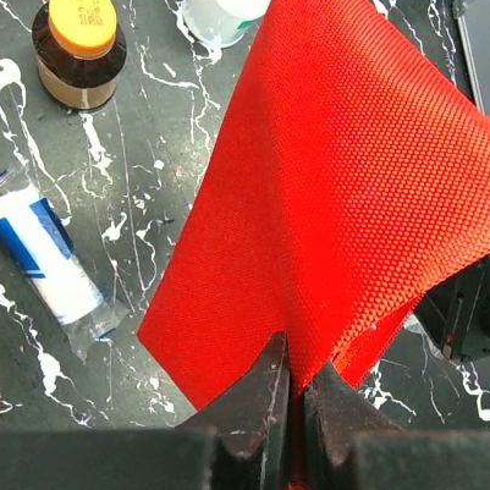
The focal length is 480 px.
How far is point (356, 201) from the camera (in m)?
0.11
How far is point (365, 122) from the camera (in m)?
0.12
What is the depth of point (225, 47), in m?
0.34
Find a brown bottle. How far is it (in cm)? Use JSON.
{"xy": [76, 31], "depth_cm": 21.4}
